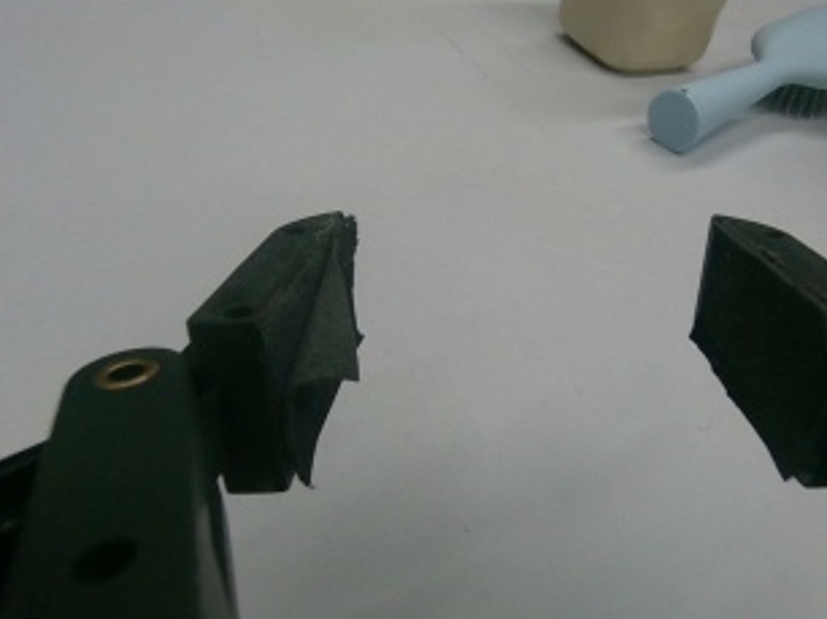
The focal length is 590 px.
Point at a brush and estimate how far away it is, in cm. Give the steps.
Position in the image: (825, 50)
Edge pixels: (764, 28), (785, 112)
Size in the image = √((785 - 764)² + (112 - 28)²) = 87 px
Real size ≈ 5.1 cm
Distance = focal length × real size / size in the image = 590 × 5.1 / 87 = 34.6 cm
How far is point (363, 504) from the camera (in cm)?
13.8
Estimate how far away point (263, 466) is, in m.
0.080
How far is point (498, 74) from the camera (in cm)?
33.3
